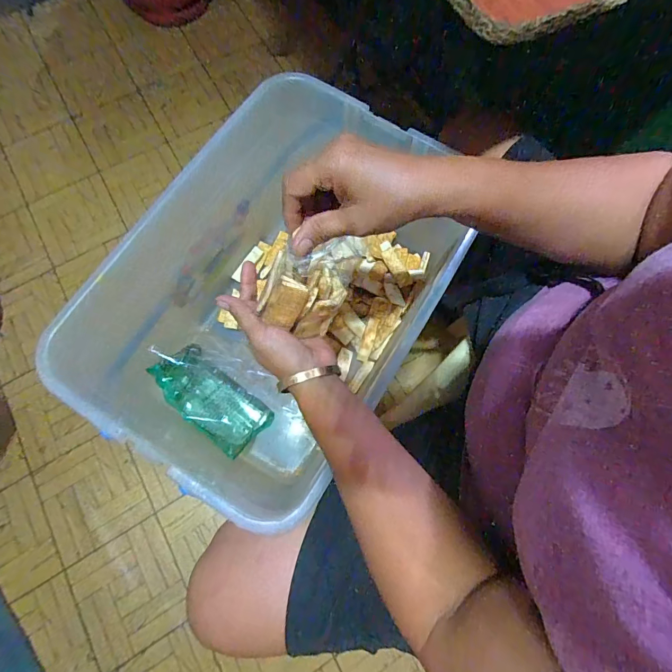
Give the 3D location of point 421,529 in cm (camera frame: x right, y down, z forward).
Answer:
(6.4, 14.5, 29.2)

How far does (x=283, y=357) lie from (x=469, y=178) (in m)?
0.21

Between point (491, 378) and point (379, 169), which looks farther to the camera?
point (491, 378)

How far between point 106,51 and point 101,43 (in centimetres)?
3.0

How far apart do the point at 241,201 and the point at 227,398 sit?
296mm

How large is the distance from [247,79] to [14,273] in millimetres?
842

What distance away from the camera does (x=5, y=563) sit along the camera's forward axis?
2.616ft

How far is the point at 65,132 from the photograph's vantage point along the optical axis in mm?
1127

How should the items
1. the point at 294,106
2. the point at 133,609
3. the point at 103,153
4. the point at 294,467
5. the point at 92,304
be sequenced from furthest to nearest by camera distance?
the point at 103,153 > the point at 133,609 > the point at 294,467 > the point at 294,106 > the point at 92,304

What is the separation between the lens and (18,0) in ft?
4.00

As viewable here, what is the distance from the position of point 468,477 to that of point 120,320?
42.0 centimetres

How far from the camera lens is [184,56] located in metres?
1.18

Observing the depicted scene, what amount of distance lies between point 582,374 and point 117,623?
0.97 metres

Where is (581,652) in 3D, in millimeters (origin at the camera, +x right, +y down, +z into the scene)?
(102, 131, 162)

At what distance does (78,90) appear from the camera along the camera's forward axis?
1.15m

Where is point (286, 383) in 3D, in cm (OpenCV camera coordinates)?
(-4.5, 4.4, 36.0)

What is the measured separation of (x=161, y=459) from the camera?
0.38 m

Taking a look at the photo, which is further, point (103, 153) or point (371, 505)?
point (103, 153)

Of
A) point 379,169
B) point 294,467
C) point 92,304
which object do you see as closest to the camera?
point 379,169

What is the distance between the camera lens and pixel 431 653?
25.5cm

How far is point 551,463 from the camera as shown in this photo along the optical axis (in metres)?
0.22

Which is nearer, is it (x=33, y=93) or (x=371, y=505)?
(x=371, y=505)

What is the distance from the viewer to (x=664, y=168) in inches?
11.91
